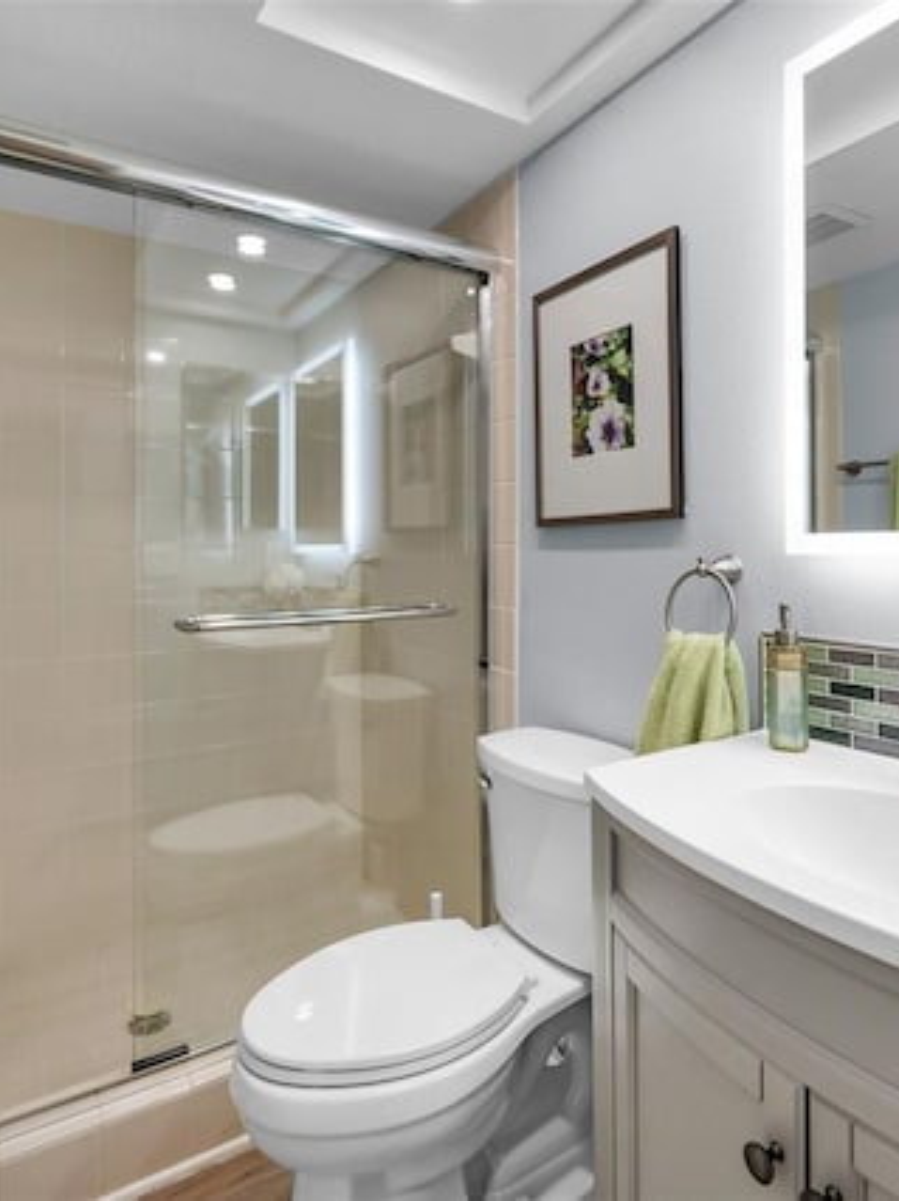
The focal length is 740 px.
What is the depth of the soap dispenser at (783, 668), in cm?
116.5
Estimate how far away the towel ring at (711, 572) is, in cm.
134.0
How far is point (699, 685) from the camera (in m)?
1.271
